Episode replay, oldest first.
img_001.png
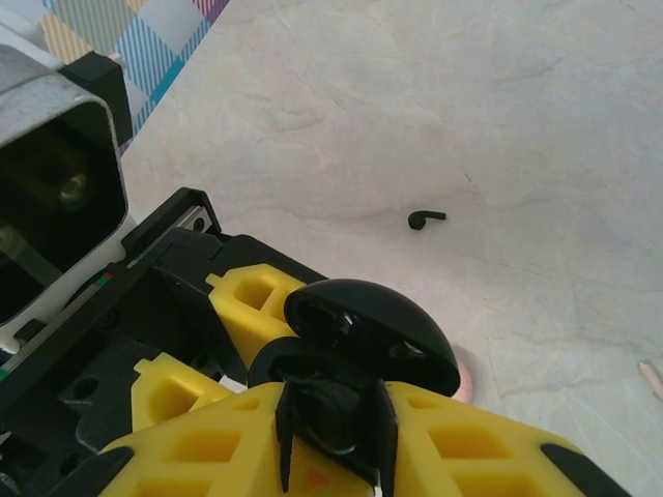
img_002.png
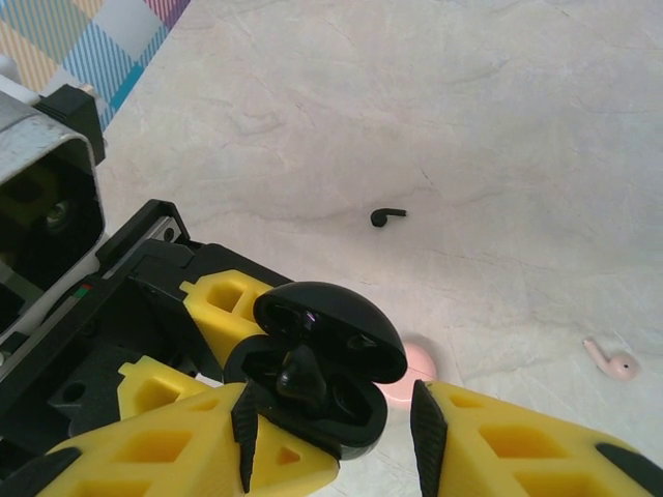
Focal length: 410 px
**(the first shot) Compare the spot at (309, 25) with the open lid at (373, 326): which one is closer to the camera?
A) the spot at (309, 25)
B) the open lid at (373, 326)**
B

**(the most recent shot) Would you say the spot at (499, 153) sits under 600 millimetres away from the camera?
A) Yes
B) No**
A

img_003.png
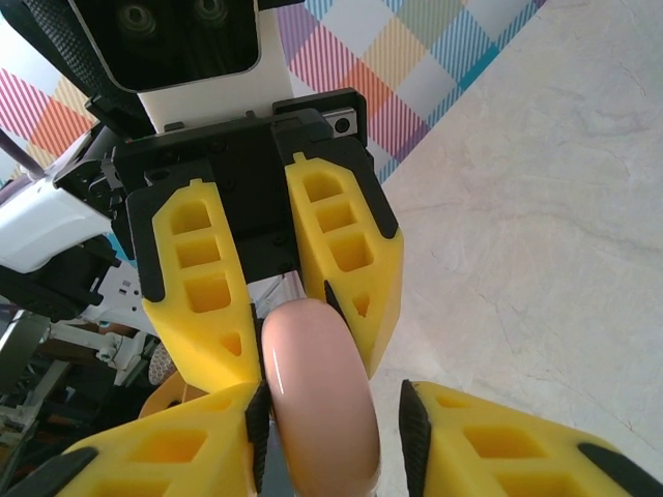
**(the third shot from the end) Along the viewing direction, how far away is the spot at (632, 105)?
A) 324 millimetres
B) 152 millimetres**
A

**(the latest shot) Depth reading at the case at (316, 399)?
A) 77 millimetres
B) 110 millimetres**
A

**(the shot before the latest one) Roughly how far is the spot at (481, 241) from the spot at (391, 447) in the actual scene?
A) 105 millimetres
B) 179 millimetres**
B

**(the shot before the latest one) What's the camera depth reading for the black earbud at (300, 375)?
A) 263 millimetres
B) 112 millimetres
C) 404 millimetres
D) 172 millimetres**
B

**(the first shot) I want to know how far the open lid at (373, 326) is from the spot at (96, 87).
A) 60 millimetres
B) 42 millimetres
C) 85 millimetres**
C

